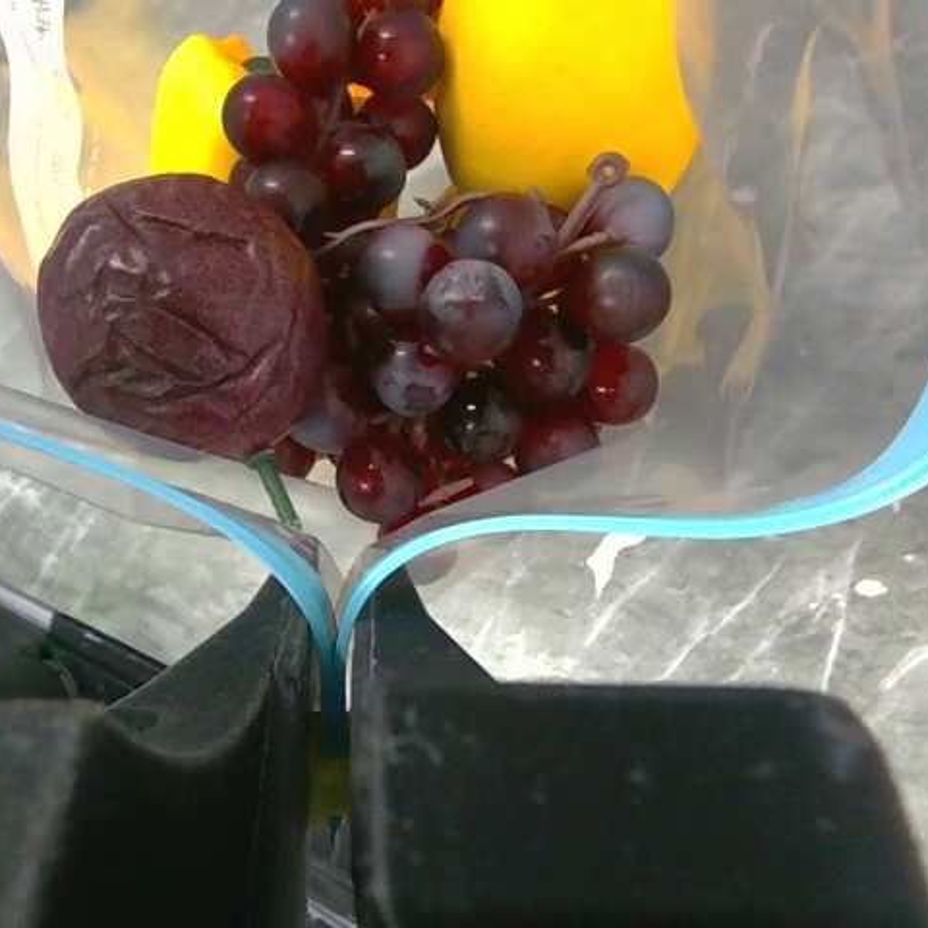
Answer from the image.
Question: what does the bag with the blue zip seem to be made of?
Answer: it looks like it's made of clear plastic.

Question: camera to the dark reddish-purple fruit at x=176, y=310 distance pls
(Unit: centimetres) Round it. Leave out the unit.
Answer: 14

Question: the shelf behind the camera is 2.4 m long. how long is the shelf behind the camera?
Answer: 2.4 m

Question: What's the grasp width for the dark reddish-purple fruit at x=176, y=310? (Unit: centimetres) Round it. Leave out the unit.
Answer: 5

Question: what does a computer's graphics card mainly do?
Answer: it handles the work of drawing images and video for the screen.

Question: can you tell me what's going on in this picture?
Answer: a black gripper is at the edge of an open clear zip bag holding dark red grapes, a wrinkled dark purple round fruit and some yellow items.

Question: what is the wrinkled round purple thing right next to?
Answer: the bunch of dark red grapes

